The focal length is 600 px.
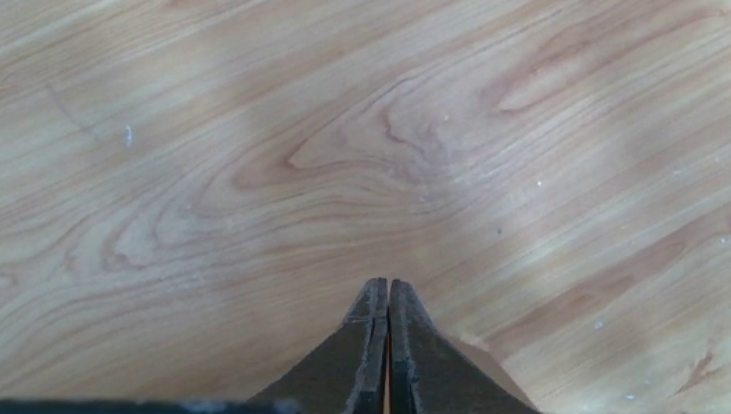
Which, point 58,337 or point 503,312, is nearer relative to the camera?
point 58,337

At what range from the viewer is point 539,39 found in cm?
23.4

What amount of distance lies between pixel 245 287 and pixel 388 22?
114mm

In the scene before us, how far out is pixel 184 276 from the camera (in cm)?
22.8

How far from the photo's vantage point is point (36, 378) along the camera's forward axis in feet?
0.741

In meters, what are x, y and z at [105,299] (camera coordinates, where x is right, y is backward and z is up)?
(-0.096, -0.225, -0.035)

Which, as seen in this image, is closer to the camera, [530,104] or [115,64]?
[115,64]

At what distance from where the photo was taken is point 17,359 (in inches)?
8.82

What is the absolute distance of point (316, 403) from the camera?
0.074m

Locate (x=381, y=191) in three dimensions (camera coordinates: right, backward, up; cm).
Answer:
(0.6, -23.4, 0.6)

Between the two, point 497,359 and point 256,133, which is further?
point 497,359

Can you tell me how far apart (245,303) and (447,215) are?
87 millimetres

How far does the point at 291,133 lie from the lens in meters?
0.226

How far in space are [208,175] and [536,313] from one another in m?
0.146

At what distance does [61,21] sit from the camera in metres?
0.210

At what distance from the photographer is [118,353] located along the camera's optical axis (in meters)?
0.229

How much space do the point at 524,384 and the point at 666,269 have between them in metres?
0.081

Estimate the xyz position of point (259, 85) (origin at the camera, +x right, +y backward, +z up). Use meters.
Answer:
(-0.039, -0.222, 0.044)

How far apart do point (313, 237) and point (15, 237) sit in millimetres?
106

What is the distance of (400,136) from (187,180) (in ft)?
0.267

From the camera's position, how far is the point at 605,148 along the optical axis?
0.805 ft
